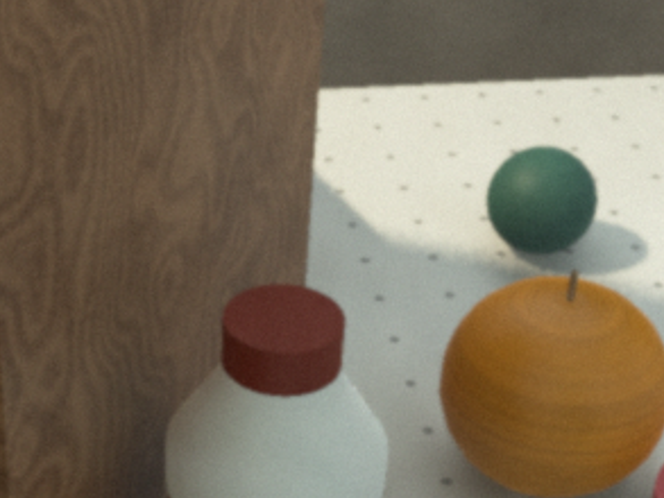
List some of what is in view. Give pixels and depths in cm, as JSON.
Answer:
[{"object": "ball", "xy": [542, 200], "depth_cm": 65.6}]

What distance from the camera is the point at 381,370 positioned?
2.002 ft

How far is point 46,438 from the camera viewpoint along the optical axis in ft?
1.25

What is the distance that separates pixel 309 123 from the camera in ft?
1.79

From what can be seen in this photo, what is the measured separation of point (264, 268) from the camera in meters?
0.53

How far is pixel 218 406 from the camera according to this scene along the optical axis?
41.4cm
